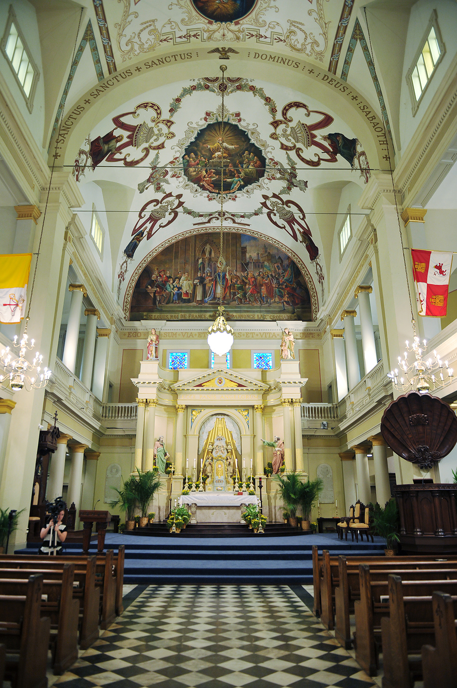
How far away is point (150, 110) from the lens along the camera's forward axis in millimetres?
15508

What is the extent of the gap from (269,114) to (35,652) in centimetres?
1601

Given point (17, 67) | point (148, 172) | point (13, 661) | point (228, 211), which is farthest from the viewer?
point (228, 211)

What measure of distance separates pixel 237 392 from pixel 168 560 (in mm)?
9929

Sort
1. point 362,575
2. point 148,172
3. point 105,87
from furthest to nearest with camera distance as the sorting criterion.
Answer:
1. point 148,172
2. point 105,87
3. point 362,575

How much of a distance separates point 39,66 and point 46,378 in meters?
8.06

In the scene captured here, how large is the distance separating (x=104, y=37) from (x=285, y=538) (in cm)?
1436

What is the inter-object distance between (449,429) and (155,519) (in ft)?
37.0

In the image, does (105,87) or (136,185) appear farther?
(136,185)

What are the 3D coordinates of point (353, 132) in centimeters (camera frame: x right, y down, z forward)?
(362, -612, 1415)

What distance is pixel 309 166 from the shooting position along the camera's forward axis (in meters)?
17.2

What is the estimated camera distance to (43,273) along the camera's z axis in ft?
39.8

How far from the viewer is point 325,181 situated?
17375 millimetres

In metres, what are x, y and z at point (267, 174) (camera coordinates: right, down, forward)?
(1.48, -6.50, 18.75)

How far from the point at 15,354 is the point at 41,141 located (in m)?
5.70

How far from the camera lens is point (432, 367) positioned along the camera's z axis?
35.1ft

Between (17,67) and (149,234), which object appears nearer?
(17,67)

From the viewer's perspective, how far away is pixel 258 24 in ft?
43.2

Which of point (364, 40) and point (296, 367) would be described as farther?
point (296, 367)

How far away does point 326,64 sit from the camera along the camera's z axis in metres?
13.6

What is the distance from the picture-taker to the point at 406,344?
32.7ft

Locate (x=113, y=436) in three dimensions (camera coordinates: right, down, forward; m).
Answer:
(-4.71, 3.75, 19.92)

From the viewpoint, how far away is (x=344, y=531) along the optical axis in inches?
610
